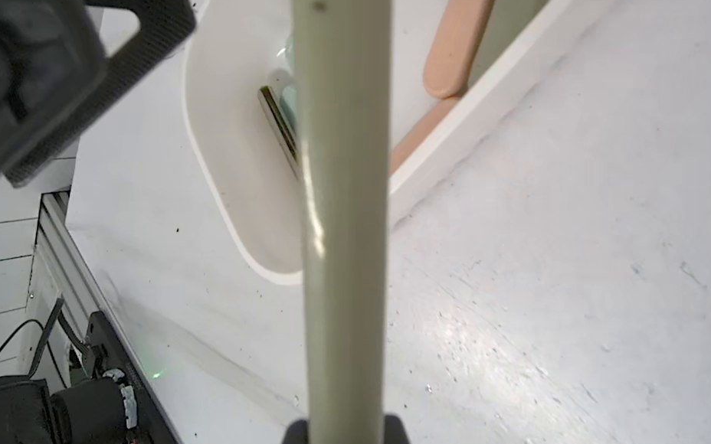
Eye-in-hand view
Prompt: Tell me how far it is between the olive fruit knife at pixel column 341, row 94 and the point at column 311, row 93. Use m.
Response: About 0.004 m apart.

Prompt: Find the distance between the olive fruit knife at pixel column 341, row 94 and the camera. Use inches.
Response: The depth is 2.2 in.

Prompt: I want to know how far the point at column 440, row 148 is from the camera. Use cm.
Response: It's 19.9 cm away.

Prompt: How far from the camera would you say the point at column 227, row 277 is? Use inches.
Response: The depth is 15.8 in.

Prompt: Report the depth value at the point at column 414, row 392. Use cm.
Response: Looks like 29.3 cm.

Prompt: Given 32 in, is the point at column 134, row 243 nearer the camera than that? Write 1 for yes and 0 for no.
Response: 1

